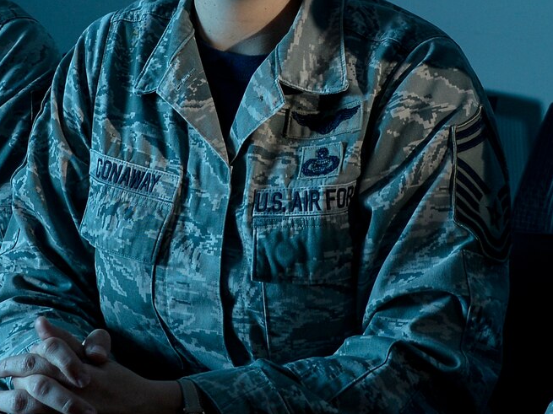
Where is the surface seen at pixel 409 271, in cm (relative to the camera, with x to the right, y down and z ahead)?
(17, 8, 183)

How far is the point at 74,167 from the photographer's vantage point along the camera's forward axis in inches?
83.8

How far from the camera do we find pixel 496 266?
186 centimetres

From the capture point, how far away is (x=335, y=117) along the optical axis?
1.95 m

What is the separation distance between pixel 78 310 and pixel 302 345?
13.3 inches

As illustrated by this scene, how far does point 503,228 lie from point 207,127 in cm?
43

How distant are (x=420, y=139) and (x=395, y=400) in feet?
1.17

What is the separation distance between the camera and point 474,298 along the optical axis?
181cm

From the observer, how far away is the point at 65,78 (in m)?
2.17

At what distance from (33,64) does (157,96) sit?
0.56 meters

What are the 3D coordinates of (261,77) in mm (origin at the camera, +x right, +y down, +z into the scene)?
(-20, -178, 1981)

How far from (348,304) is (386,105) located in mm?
276

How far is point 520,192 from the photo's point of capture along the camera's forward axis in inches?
98.2

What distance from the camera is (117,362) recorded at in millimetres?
1930

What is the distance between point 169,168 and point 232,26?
0.76 feet

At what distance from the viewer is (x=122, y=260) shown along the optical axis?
2039mm

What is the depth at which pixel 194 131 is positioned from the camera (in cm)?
202

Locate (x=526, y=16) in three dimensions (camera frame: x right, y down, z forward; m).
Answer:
(0.50, -0.38, 2.82)
